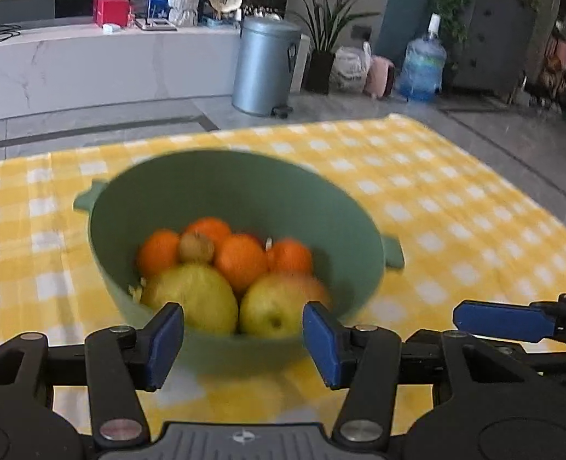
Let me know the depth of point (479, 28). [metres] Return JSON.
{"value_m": 2.47}
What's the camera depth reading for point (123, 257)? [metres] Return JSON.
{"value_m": 0.27}
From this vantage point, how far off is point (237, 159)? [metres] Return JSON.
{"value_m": 0.34}
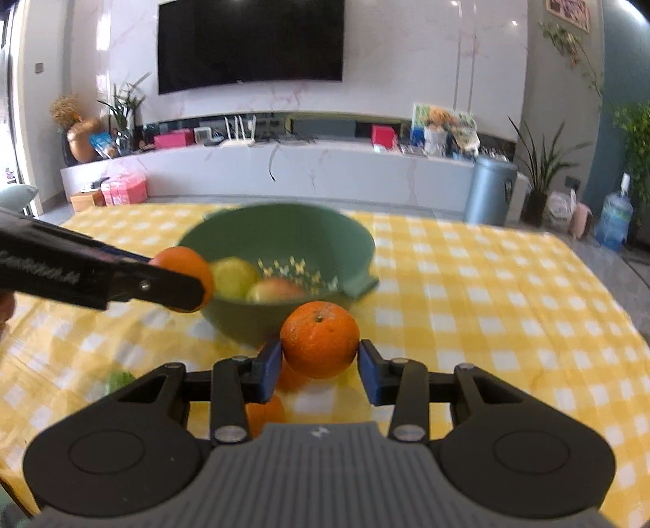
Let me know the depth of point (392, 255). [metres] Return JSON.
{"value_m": 0.44}
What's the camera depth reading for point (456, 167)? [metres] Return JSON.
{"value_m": 1.56}
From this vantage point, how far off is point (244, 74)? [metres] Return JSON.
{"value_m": 1.52}
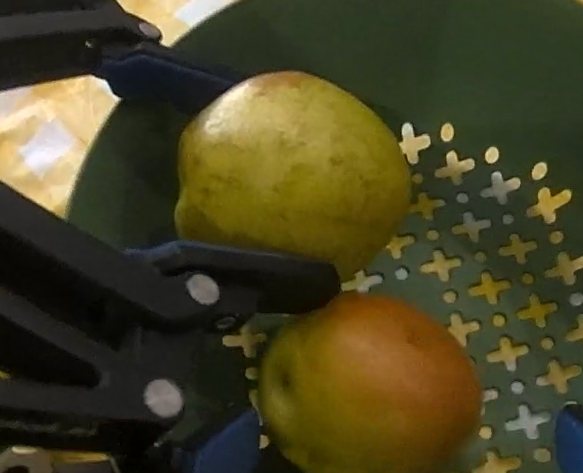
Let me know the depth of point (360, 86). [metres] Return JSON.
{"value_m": 0.21}
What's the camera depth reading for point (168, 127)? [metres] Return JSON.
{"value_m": 0.19}
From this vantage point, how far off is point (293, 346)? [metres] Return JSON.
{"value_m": 0.14}
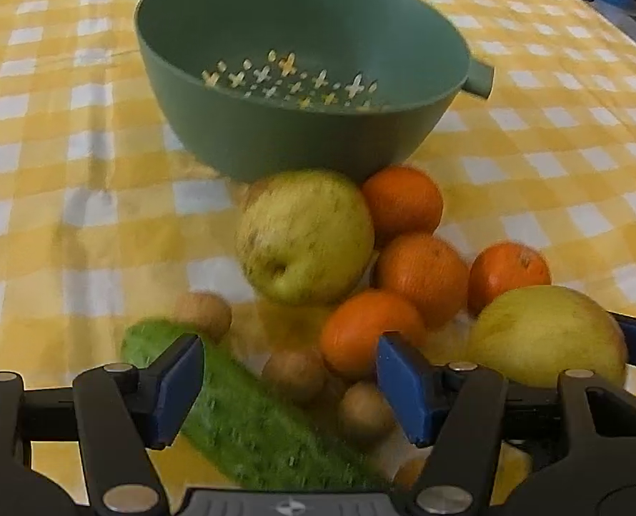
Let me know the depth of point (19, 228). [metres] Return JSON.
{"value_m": 0.25}
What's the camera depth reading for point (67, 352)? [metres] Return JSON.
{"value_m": 0.22}
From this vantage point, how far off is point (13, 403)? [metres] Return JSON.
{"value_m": 0.08}
